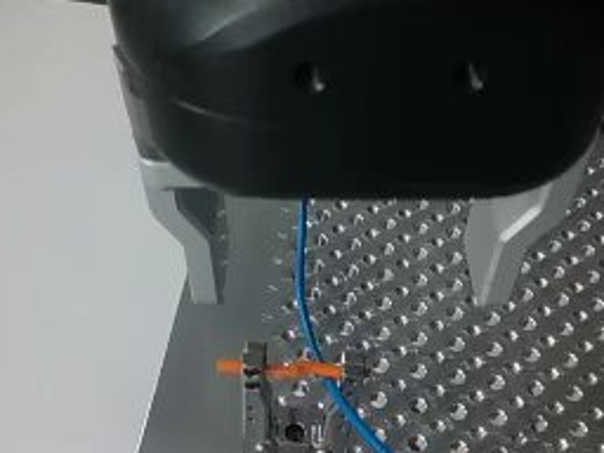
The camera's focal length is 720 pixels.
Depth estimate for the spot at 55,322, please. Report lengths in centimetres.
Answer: 39.6 centimetres
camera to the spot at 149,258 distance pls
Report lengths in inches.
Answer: 17.0 inches
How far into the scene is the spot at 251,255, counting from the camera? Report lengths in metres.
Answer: 0.416 metres
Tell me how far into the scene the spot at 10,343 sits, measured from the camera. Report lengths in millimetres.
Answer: 386 millimetres
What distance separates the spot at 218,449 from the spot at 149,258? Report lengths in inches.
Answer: 5.4 inches
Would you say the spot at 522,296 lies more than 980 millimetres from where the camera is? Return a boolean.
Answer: false
